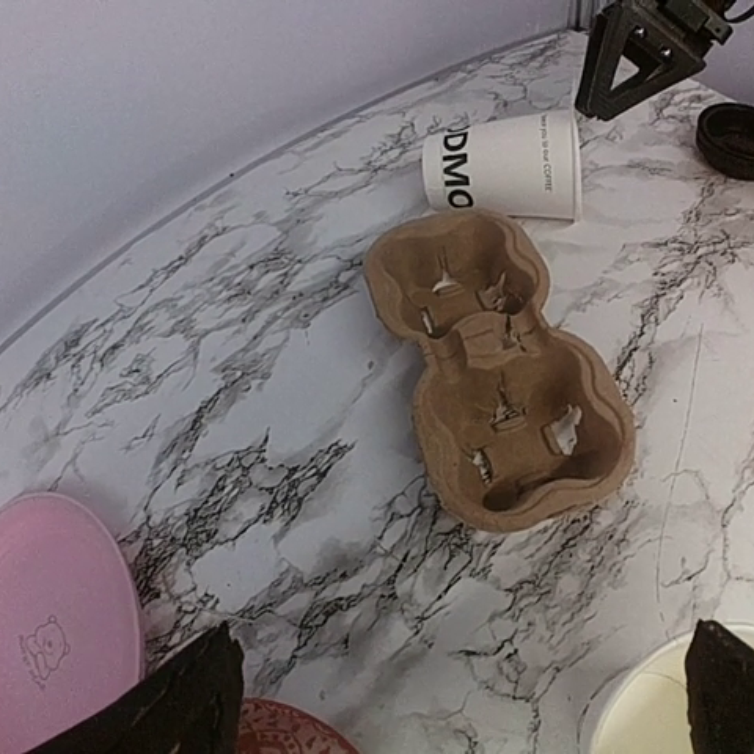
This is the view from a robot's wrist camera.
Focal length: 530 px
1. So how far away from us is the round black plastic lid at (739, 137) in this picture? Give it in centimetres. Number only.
41.7
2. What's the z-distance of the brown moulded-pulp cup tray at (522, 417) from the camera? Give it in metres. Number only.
0.303
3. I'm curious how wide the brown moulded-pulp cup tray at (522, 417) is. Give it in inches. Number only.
3.6
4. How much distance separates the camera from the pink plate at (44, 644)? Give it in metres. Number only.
0.242
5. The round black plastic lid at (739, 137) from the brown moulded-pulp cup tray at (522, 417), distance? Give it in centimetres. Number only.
36.1
